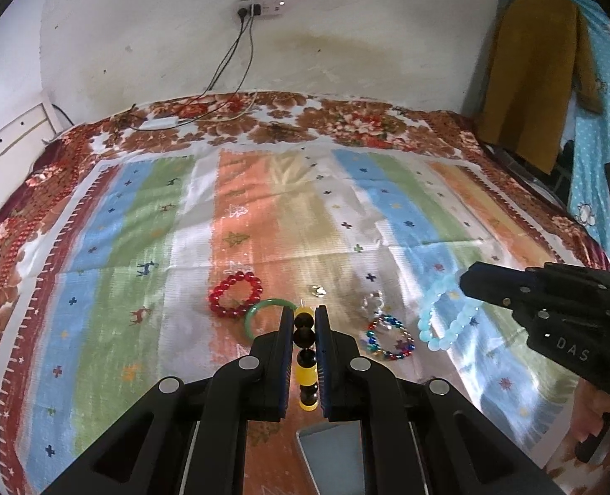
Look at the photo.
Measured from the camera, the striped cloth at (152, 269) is 33.3 centimeters away.
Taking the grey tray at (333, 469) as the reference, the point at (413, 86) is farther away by 77.9 centimeters.
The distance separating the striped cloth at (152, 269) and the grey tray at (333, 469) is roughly 34.9 centimeters.
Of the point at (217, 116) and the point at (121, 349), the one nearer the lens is the point at (121, 349).
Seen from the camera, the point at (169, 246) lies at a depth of 37.0 centimeters.
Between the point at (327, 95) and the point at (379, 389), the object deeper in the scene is the point at (327, 95).
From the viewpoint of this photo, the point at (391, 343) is 29.9 centimeters away.
